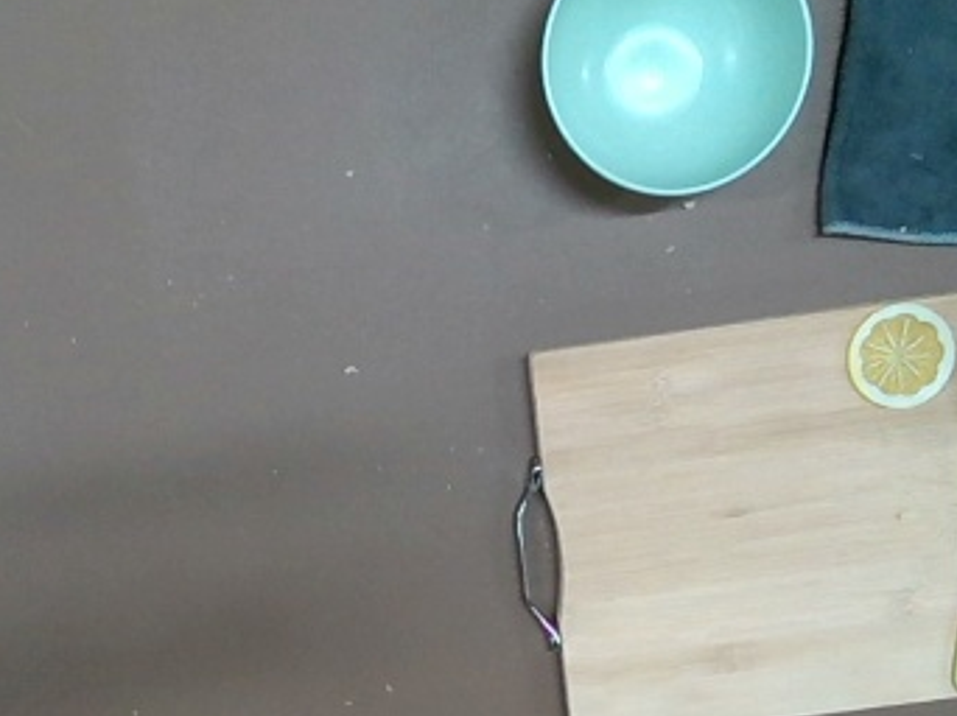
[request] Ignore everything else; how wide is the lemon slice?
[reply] 5.9 cm
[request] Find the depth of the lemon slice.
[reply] 60.0 cm
